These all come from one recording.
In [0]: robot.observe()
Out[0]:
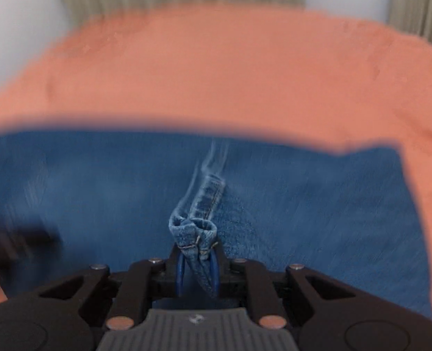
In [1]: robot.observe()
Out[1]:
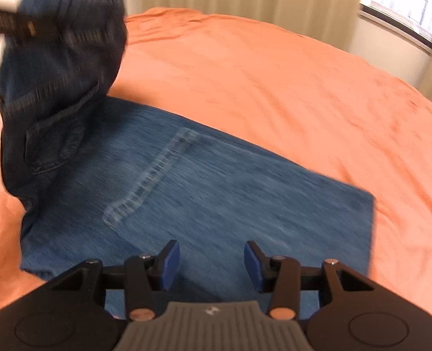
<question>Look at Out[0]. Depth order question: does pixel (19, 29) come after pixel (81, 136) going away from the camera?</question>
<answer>yes</answer>
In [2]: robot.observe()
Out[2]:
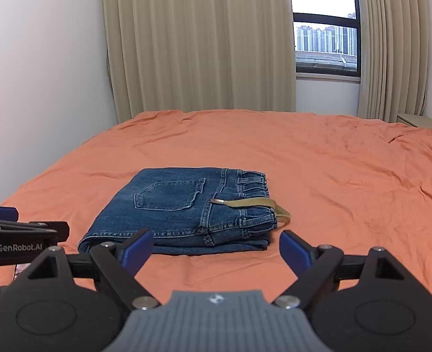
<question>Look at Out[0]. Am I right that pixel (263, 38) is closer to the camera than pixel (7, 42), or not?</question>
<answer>yes</answer>
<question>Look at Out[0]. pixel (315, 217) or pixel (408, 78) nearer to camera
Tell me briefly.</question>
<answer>Pretty sure it's pixel (315, 217).</answer>
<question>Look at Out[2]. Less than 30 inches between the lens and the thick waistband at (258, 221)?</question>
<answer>yes</answer>
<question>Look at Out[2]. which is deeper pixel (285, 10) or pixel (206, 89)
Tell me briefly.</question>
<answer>Pixel (206, 89), it's more distant.</answer>
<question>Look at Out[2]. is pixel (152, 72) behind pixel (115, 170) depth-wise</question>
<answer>yes</answer>
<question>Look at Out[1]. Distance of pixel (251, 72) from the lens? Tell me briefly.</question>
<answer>The camera is 17.0 inches from pixel (251, 72).</answer>
